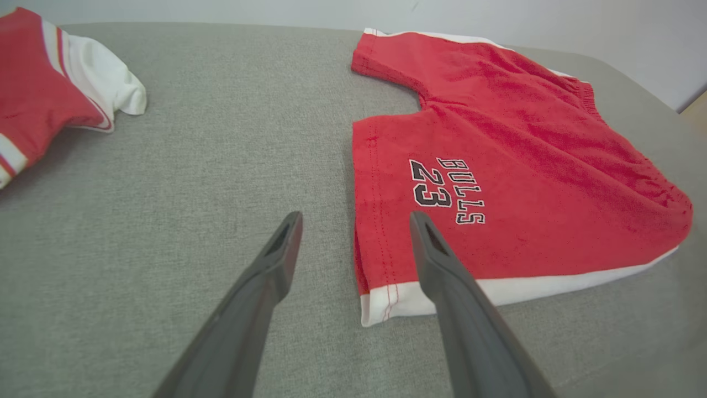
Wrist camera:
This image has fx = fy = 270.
(1) How far does the camera sit from the spot at (198,286) (mm)? Answer in JSON.
Solution: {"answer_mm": 142}
(2) Depth to the garment located at (524,137), please. I need it in mm. Answer in JSON.
Solution: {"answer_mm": 234}
(3) Does the gap between the lens and the spot at (363,231) exceed 310 millimetres? Answer in JSON.
Solution: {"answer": false}
(4) How far does the garment located at (524,137) sit from the spot at (430,285) (mm)? Answer in JSON.
Solution: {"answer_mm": 212}
